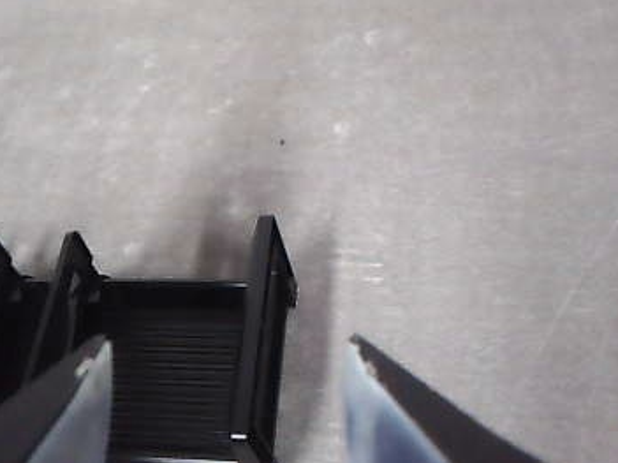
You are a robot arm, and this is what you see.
Am I right that the rack at pixel (180, 374) is closer to the camera than pixel (453, 104), or not? Answer: yes
Give the depth of pixel (395, 168) relative to the camera. (in cm) Just the number. Answer: 50.5
farther from camera: pixel (328, 46) than pixel (423, 460)? Answer: yes
How far does pixel (122, 22) lie from the point of view of this shot? (in cm) Just the number. Answer: 62.3
What's the z-distance of pixel (504, 435) from the camera? (in cm) Just the number. Answer: 40.7
quick q: pixel (365, 136) under 100 cm from the cam? Answer: yes
How far does pixel (122, 22) sit from pixel (328, 46)? (in cm) Just the number. Answer: 17.5
